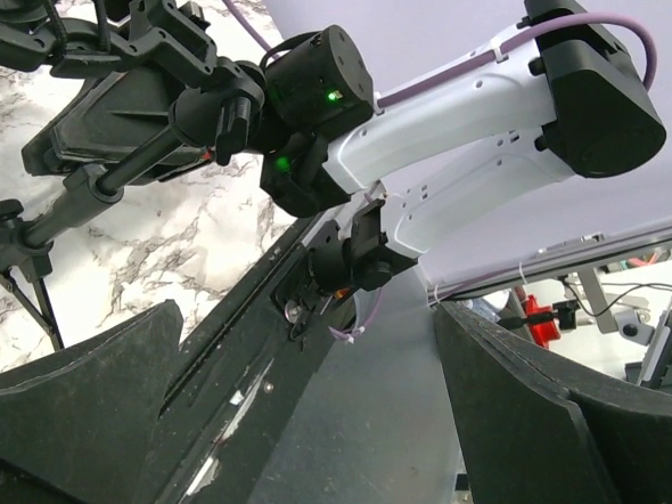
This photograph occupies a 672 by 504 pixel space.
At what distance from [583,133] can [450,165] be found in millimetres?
138

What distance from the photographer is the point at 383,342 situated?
699 millimetres

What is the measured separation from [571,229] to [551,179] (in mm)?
436

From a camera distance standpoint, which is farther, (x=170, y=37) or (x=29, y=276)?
(x=29, y=276)

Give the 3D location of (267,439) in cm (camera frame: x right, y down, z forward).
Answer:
(-7.1, 19.4, 45.7)

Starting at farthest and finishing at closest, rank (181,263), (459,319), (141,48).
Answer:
(181,263), (141,48), (459,319)

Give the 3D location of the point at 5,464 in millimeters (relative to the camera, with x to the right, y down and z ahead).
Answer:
(-51, 32, 66)

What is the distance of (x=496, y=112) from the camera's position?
318mm

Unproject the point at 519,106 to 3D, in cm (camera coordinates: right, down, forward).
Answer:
(12.8, -10.1, 31.1)

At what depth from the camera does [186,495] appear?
1.208ft

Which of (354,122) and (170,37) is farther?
(354,122)

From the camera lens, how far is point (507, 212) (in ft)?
2.54

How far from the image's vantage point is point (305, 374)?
0.53 metres

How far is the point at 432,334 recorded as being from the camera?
0.85m

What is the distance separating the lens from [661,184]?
67.7 centimetres

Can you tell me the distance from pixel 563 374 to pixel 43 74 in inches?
17.54

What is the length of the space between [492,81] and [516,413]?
27.0 cm

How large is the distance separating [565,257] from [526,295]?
2.454ft

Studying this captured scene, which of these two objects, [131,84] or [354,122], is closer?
[131,84]

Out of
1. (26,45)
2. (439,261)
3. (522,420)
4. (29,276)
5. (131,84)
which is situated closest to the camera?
(522,420)

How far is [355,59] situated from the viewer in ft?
1.07

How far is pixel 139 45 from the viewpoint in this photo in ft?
0.73

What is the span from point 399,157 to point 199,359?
0.858 ft
